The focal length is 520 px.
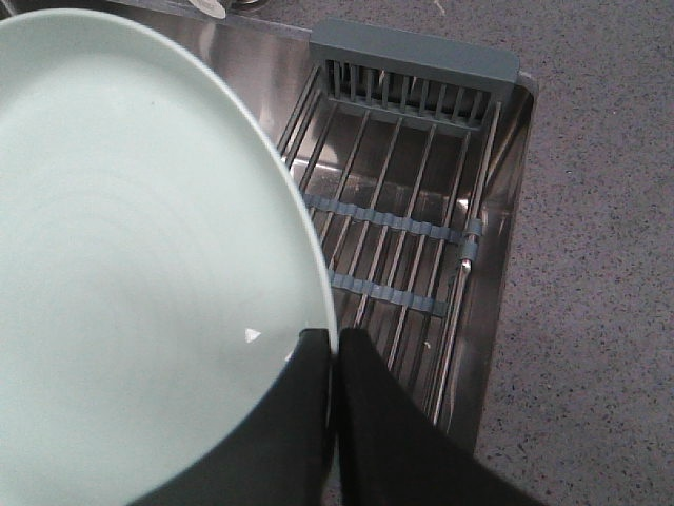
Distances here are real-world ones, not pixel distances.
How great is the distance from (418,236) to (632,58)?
0.809ft

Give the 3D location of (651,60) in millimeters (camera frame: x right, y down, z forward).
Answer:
(274, -155, 467)

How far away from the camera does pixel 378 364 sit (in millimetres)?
99

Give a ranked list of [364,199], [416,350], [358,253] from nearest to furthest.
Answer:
[416,350]
[358,253]
[364,199]

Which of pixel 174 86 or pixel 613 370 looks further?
pixel 613 370

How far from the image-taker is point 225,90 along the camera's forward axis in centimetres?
12.8

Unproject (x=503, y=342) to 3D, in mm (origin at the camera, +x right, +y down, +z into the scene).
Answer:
(108, 70, 348)

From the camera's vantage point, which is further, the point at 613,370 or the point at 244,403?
the point at 613,370

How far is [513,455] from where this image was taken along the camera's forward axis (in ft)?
1.02

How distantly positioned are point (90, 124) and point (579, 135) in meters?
0.39

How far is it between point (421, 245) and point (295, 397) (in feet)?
1.23

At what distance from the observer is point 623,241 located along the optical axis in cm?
38.1

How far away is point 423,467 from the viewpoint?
0.222 feet

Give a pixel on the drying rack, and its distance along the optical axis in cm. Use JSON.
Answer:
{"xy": [411, 221], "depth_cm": 46.4}

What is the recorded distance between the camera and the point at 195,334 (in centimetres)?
15.1

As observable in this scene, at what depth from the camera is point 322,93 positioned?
0.53m

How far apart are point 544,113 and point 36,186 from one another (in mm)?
395

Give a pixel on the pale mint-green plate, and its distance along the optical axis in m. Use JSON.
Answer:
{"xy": [138, 241], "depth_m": 0.156}

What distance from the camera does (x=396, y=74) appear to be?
49.4 cm
